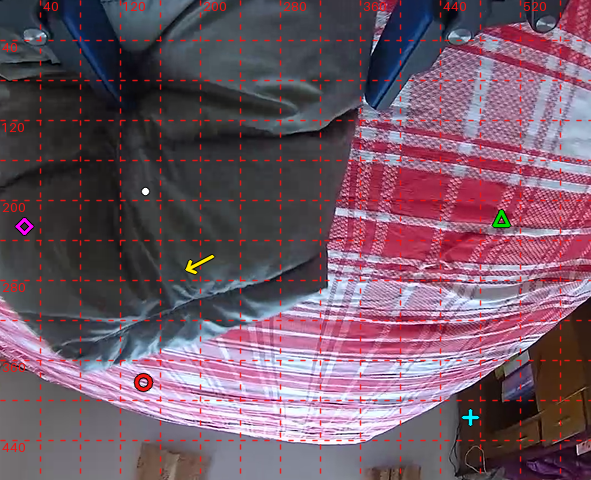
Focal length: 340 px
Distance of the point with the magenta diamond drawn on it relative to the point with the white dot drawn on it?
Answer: 48 millimetres
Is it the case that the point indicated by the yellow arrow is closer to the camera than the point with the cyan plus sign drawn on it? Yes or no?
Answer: yes
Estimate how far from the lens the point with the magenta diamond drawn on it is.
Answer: 89 millimetres
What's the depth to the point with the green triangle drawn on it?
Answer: 187 millimetres
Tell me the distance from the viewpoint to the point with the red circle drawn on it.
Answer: 647 millimetres
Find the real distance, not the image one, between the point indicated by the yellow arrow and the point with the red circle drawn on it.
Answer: 688 millimetres
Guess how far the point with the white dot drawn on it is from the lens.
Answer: 99 millimetres
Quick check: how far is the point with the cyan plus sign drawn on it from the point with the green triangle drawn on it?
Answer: 2151 millimetres
